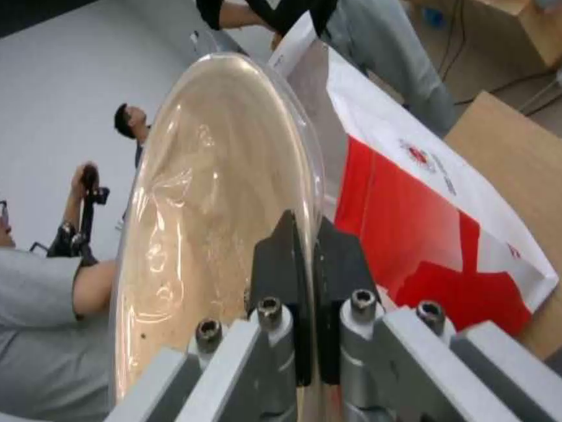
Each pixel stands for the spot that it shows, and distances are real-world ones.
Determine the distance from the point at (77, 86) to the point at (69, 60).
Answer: ~29.3 cm
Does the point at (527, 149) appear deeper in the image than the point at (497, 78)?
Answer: no
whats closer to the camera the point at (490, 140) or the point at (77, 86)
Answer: the point at (490, 140)
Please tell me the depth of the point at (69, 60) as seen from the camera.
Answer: ~338.8 cm
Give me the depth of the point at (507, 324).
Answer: ~34.8 cm
